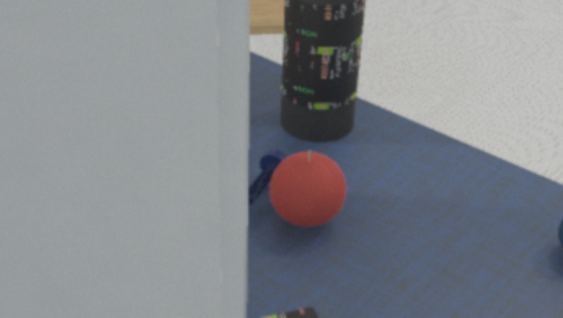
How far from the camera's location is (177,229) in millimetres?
339

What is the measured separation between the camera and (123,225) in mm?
337

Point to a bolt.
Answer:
[265, 173]

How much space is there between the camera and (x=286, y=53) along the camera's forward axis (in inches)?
35.77

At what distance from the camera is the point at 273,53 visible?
2865mm

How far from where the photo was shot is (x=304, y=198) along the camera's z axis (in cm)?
79.6

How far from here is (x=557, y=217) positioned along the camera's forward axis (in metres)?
0.857

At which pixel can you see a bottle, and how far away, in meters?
[325,0], 0.852 meters

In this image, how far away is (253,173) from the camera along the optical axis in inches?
35.32
